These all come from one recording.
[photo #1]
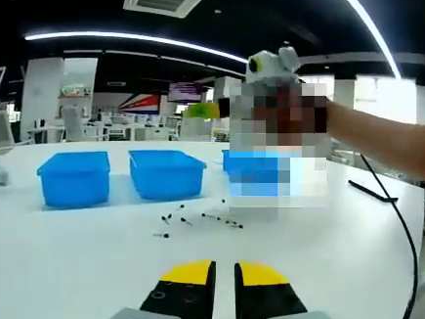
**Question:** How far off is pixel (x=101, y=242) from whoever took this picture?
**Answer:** approx. 18cm

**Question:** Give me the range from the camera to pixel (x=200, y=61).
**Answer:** approx. 484cm

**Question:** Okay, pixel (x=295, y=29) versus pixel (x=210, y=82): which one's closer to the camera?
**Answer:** pixel (x=295, y=29)

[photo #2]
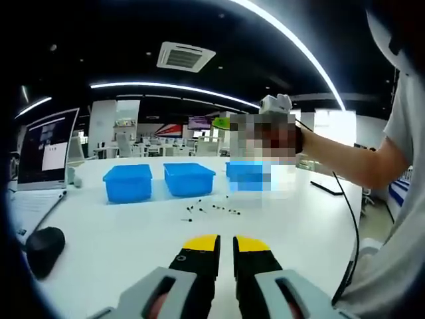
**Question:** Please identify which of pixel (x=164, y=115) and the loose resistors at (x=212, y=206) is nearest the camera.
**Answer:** the loose resistors at (x=212, y=206)

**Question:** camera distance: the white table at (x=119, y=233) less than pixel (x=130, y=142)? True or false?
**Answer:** true

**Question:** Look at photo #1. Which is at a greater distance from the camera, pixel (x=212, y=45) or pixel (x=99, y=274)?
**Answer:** pixel (x=212, y=45)

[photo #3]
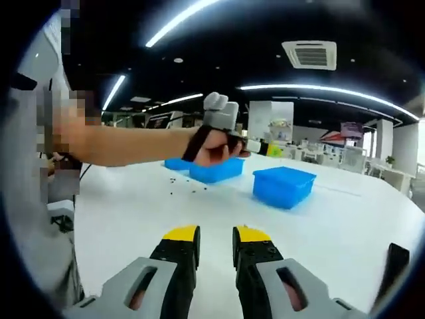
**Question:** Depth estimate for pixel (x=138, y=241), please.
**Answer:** approx. 14cm

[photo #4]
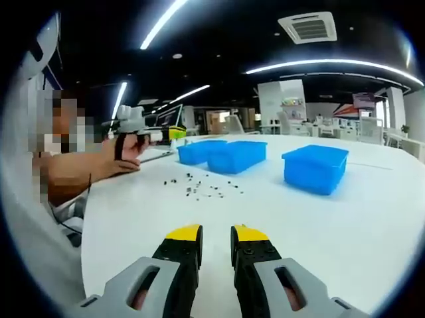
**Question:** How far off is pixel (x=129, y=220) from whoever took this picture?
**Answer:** approx. 18cm

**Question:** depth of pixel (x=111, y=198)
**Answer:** approx. 25cm

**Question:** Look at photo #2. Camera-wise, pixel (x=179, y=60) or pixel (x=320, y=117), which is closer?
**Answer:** pixel (x=179, y=60)

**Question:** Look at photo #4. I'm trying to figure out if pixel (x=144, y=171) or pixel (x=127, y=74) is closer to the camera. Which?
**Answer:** pixel (x=144, y=171)

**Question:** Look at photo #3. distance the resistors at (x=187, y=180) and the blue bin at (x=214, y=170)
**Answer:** approx. 8cm

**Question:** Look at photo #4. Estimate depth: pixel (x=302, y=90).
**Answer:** approx. 306cm

